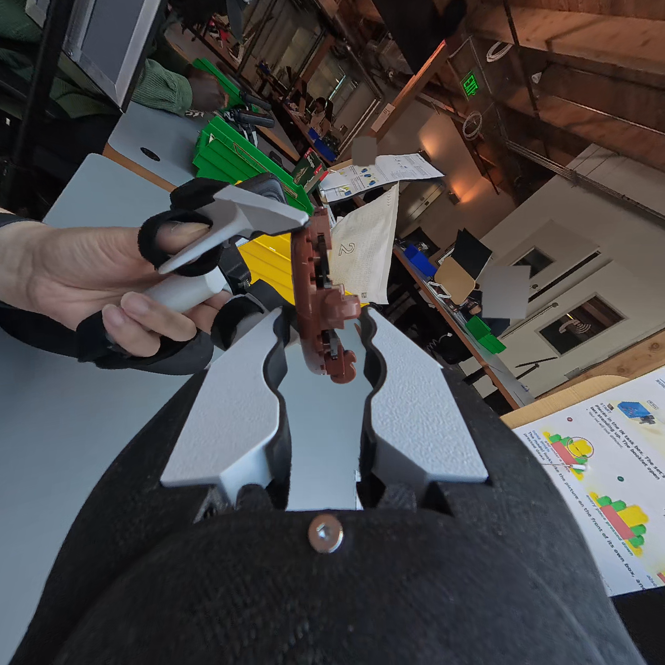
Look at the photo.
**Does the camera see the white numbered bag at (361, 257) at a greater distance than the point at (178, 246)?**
yes

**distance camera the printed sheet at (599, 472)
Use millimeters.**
400 mm

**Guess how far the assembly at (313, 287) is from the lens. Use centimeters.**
12.1 cm

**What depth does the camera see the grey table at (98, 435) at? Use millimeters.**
231 mm

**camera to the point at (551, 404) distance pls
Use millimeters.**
465 mm

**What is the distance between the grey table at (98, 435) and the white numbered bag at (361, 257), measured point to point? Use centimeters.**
50.1 cm

